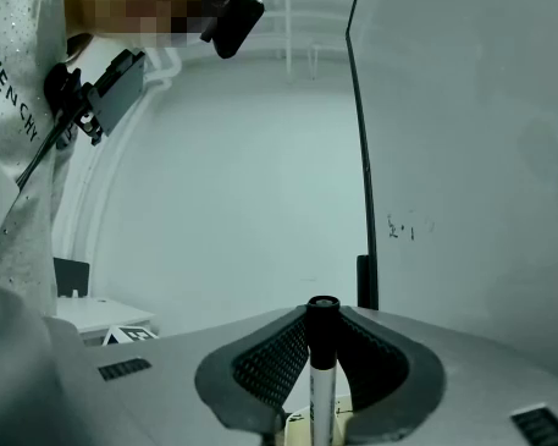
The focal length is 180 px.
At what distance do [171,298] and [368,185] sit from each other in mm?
1451

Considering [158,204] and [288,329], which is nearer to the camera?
[288,329]

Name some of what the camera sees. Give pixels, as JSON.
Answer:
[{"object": "whiteboard marker", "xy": [321, 390]}]

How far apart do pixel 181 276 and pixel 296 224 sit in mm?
875

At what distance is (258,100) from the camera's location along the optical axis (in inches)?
60.01

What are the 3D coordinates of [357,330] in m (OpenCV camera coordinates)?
(0.036, 0.054, 0.079)

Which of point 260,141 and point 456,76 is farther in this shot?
point 260,141

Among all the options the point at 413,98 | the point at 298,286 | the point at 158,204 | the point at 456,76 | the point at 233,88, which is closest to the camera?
the point at 456,76

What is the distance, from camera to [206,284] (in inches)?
47.85

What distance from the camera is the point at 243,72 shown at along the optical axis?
163.5cm

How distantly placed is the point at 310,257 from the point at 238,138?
108.1cm

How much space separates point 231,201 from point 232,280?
536 millimetres

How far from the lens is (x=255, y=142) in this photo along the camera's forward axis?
140.7cm

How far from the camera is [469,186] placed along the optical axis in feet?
0.23

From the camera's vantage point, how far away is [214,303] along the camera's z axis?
1.19 metres

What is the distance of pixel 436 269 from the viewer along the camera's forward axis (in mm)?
98

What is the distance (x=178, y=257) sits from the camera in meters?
1.27

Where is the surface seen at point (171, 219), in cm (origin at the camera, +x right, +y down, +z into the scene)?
(-80.1, -2.1, 133.4)
